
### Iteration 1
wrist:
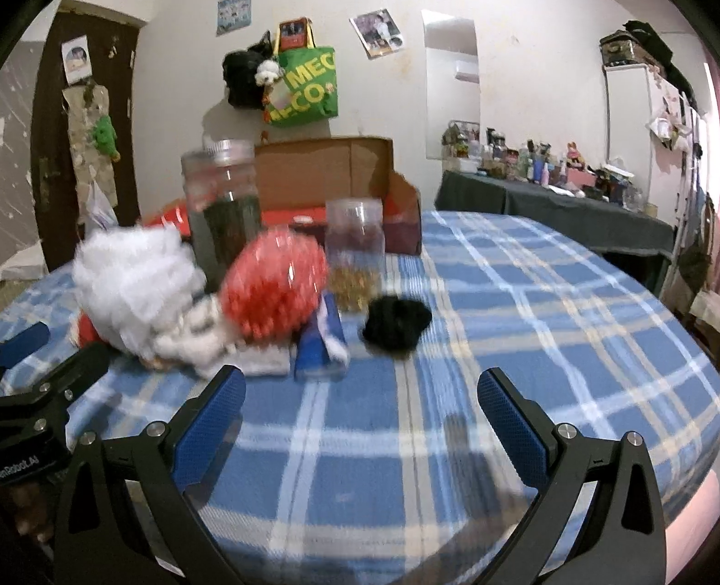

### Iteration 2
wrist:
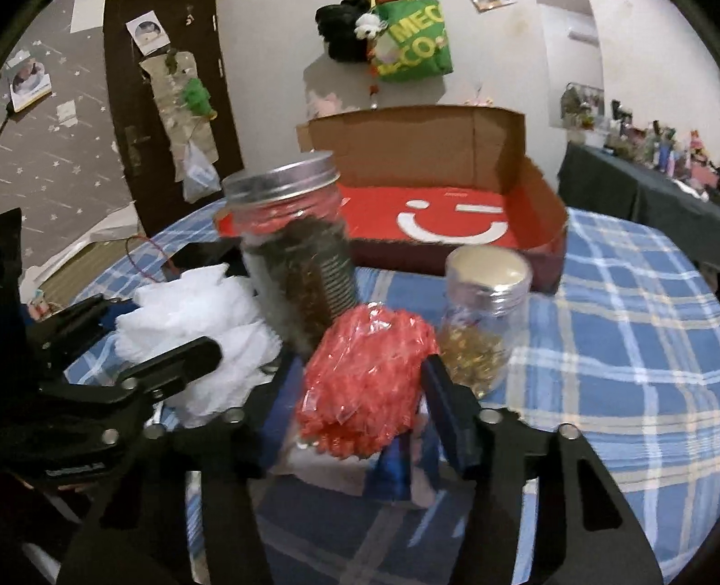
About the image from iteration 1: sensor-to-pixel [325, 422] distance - 12.3cm
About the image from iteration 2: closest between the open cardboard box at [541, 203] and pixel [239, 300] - pixel [239, 300]
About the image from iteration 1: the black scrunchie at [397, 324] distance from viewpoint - 15.7cm
